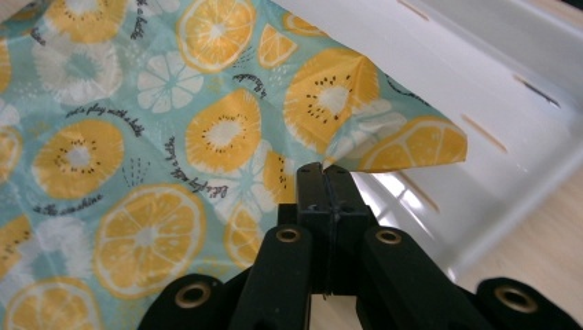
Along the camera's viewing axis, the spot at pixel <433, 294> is 0.051 meters out.
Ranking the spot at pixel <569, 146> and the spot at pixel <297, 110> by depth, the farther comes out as the spot at pixel <569, 146>.
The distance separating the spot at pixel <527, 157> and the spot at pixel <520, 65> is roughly 0.075 meters.
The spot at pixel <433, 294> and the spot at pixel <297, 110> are 0.116 meters apart.
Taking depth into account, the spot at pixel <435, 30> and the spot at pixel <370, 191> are 0.149 meters apart.
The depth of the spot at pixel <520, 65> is 0.217 meters.
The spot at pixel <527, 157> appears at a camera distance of 0.190 meters.
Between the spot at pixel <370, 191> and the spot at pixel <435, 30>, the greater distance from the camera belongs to the spot at pixel <435, 30>.
